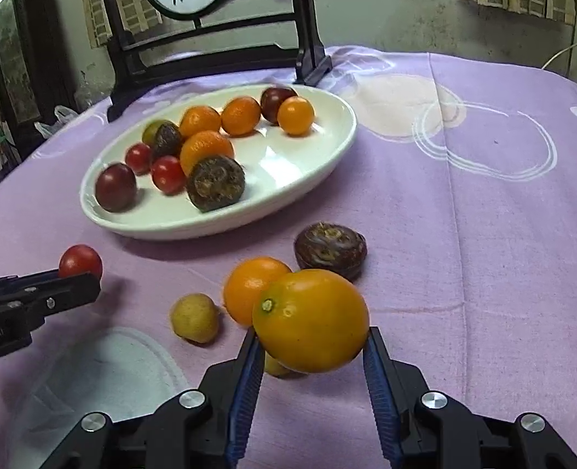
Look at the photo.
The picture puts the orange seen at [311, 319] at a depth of 10.4 cm.
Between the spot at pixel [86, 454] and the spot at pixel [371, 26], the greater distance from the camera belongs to the spot at pixel [371, 26].
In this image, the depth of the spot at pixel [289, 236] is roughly 22.5 cm.
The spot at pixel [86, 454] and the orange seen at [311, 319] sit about 7.6 cm from each other.
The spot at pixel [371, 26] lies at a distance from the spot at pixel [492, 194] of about 91.4 cm.
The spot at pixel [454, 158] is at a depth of 25.5 cm.
